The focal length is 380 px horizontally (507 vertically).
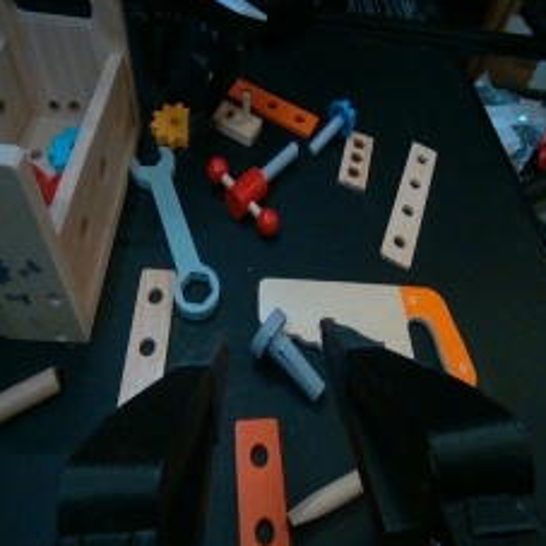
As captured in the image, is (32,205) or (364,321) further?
(364,321)

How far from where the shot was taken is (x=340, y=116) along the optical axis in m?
0.378

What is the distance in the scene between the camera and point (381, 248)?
32.1 centimetres

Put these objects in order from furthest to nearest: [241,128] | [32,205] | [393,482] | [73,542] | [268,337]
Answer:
1. [241,128]
2. [268,337]
3. [32,205]
4. [393,482]
5. [73,542]

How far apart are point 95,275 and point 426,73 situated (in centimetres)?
41.9

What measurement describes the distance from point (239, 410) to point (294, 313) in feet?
0.221

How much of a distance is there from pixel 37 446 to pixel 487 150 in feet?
1.478

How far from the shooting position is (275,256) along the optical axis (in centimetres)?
30.5

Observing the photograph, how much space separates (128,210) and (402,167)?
261 mm

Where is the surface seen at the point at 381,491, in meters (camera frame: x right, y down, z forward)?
(0.028, 0.043, 0.098)

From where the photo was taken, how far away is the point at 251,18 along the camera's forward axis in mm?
260

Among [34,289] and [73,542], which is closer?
[73,542]

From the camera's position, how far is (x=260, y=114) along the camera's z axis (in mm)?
386

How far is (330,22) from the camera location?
48.4 cm

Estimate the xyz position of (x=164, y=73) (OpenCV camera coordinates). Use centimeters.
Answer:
(-8.8, -12.1, 30.5)

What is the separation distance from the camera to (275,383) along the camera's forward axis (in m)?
0.252

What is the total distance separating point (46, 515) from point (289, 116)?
31.9cm

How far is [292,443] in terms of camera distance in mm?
236

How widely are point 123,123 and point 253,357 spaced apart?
0.177 metres

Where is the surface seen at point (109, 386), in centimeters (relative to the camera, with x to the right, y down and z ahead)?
(-10.5, 5.5, 23.9)

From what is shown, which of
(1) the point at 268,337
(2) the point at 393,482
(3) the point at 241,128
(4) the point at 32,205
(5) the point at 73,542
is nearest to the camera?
(5) the point at 73,542

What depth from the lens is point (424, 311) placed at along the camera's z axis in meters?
0.290
